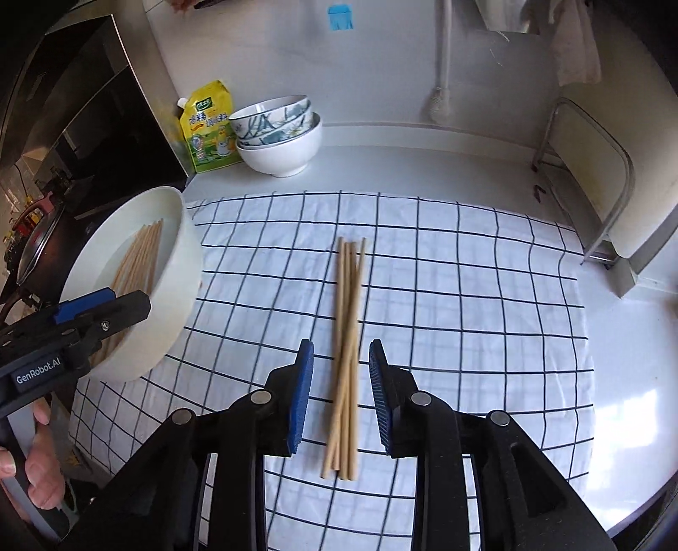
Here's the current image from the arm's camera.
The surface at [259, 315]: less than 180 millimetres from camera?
No.
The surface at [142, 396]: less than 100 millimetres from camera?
No.
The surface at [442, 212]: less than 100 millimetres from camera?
No.
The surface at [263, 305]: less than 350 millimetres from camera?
Yes.
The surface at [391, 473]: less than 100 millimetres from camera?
No.
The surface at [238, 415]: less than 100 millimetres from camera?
Yes.
